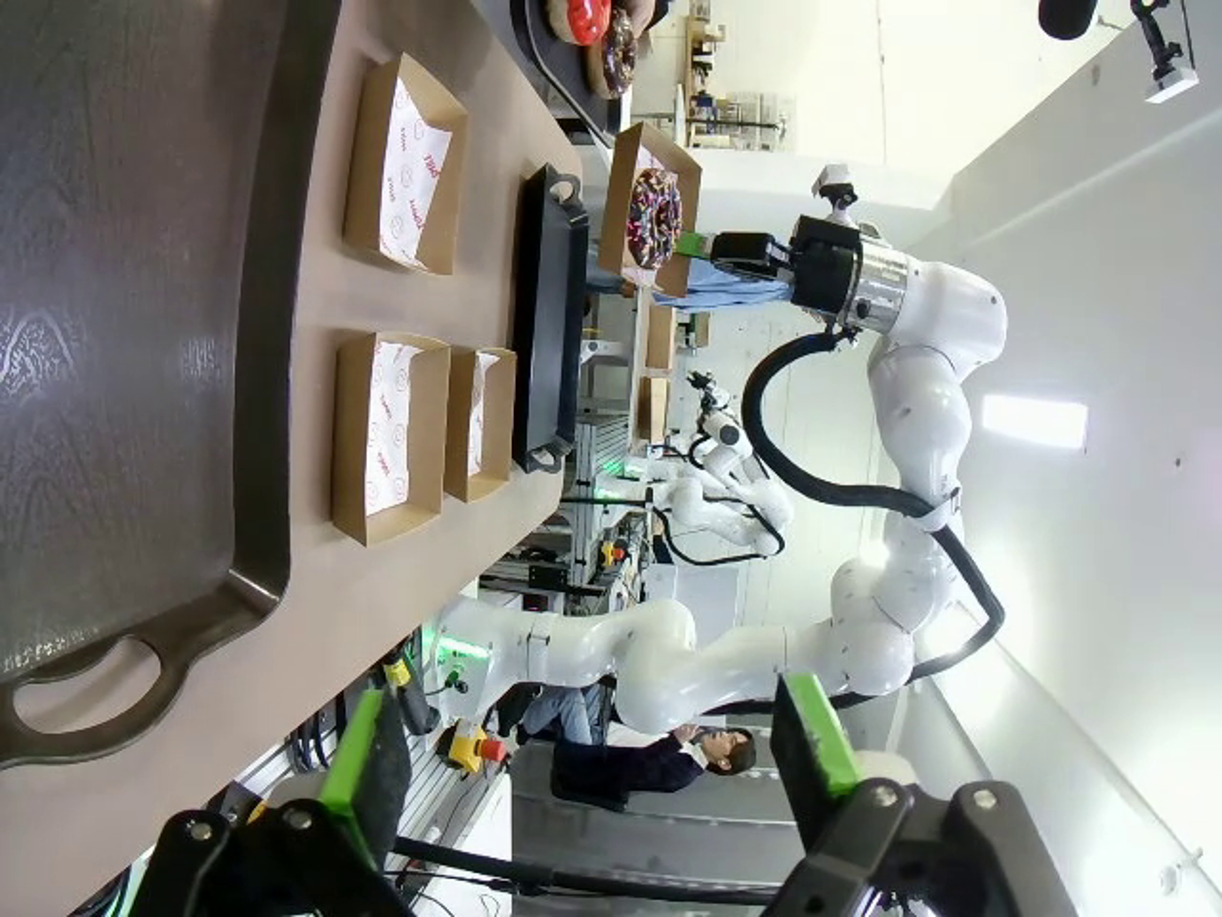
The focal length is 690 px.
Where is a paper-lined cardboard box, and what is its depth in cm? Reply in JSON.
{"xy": [464, 449], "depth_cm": 61.4}
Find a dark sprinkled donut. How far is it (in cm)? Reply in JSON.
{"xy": [655, 209], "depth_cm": 59.1}
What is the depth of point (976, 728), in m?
2.973
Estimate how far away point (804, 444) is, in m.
4.915
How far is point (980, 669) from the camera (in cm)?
306.9
